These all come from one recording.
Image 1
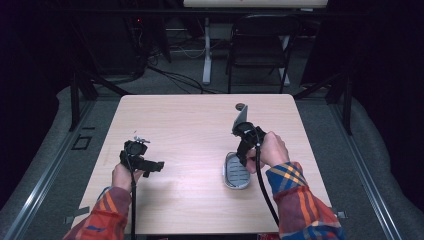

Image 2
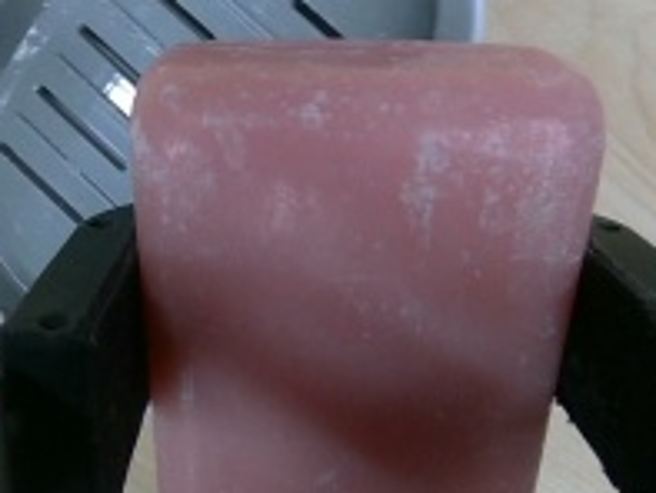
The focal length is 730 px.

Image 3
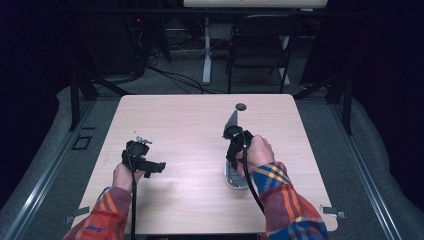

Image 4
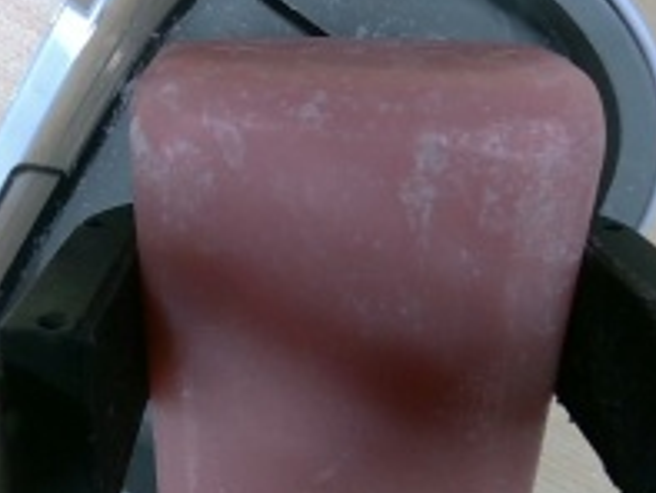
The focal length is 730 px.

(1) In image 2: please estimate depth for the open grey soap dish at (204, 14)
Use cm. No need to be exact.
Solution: 16
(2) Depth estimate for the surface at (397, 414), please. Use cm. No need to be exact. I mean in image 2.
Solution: 9
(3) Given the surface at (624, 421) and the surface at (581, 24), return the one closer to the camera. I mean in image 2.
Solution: surface at (624, 421)
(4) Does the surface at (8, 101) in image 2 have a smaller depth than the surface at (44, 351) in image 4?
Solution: No.
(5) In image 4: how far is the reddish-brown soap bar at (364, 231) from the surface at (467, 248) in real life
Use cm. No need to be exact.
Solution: 1
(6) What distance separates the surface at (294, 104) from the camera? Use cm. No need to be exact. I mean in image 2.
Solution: 7
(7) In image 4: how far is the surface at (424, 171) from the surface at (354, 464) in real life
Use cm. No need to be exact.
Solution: 4
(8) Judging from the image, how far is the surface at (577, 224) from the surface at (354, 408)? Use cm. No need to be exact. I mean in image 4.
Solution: 3
